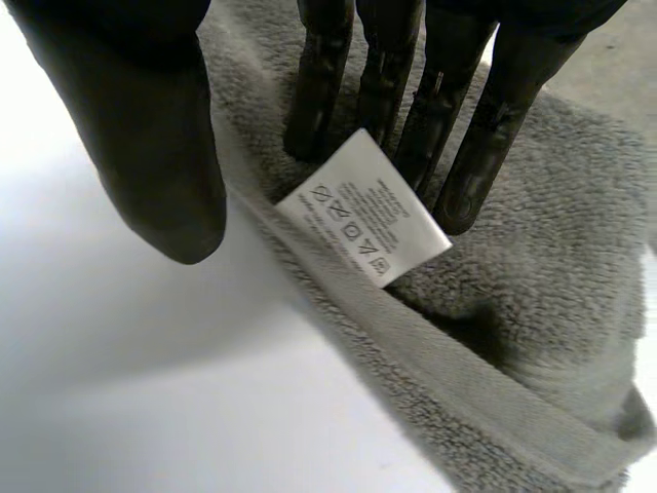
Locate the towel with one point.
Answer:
[554,278]

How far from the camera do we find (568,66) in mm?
666

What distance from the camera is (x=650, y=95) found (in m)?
0.58

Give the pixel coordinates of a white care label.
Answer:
[364, 220]
